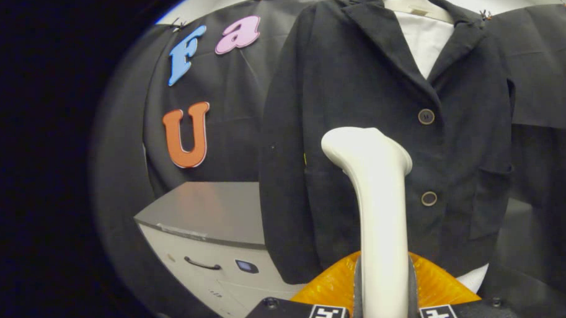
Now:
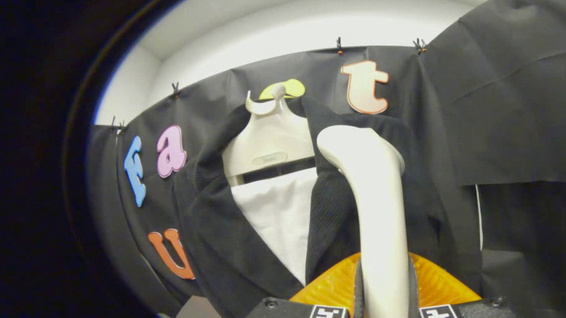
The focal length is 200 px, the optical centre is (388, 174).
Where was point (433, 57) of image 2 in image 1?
[496, 25]
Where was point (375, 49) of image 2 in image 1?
[451, 5]
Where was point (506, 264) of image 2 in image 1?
[515, 214]
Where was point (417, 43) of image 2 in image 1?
[483, 12]
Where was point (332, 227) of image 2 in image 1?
[464, 49]
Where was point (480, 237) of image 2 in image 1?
hidden
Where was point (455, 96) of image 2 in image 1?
[509, 55]
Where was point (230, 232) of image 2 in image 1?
[384, 29]
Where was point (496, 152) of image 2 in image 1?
[533, 100]
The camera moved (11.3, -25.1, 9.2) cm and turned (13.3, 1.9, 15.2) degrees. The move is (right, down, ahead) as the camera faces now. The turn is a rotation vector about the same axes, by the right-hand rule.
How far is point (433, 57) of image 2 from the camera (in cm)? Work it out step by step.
Match in image 1: (496, 25)
Lens distortion: too large to triangulate
Depth ≈ 74.9 cm
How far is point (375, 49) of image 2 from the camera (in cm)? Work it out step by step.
Match in image 1: (451, 5)
Lens distortion: too large to triangulate
Depth ≈ 79.1 cm
